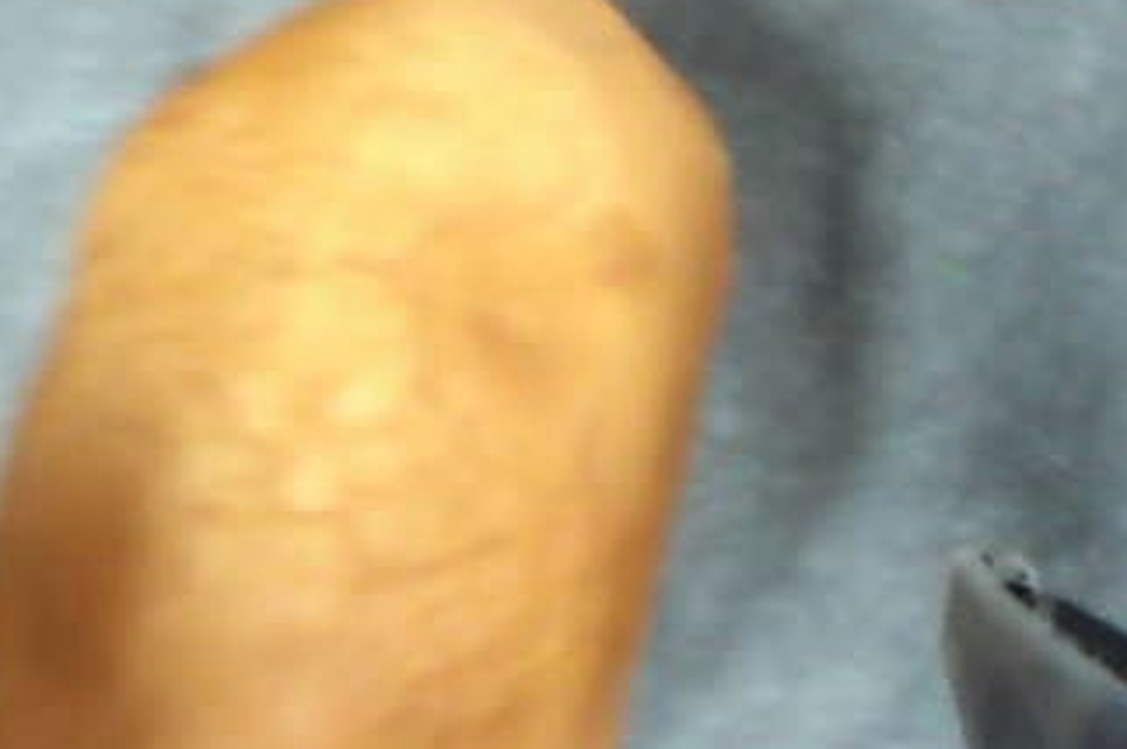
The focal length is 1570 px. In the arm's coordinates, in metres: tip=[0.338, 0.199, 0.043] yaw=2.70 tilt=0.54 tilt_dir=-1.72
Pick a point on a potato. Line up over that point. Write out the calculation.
Potato: pixel (355, 477)
Where the gripper would land: (432, 586)
Gap right in the image ~ -0.002 m
Gap up in the image ~ 0.009 m
Image right, in the arm's axes = (cos(yaw), sin(yaw)) = (cos(2.70), sin(2.70)) = (-0.904, 0.427)
Image up, in the arm's axes = (-sin(yaw), cos(yaw)) = (-0.427, -0.904)
Move = gap right * image right + gap up * image up = -0.002 * (-0.904, 0.427) + 0.009 * (-0.427, -0.904) = (-0.002, -0.009) m
Goal = tip + move = (0.338, 0.199) + (-0.002, -0.009) = (0.336, 0.190) m
Distance to move = sqrt((-0.002)**2 + (-0.009)**2) = 0.009 m
Already lined up (within 0.02 m)? 0.009 < 0.02, so yes
